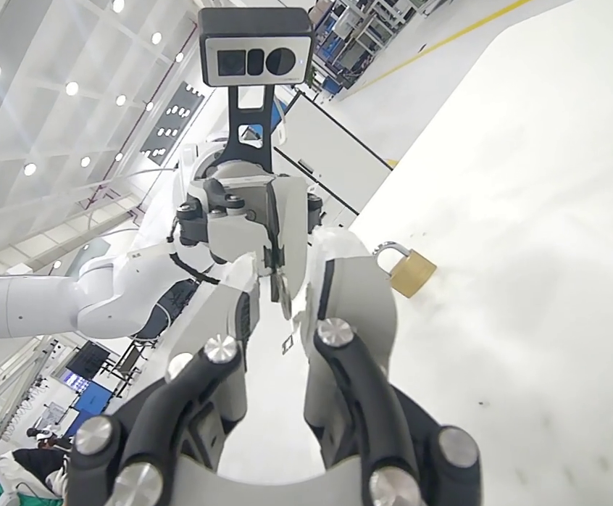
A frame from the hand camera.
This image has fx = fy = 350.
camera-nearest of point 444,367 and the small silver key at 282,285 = small silver key at 282,285
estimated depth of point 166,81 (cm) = 618
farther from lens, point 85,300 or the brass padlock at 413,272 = point 85,300
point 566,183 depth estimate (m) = 0.30
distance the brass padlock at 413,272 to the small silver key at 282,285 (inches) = 7
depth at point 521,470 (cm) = 20
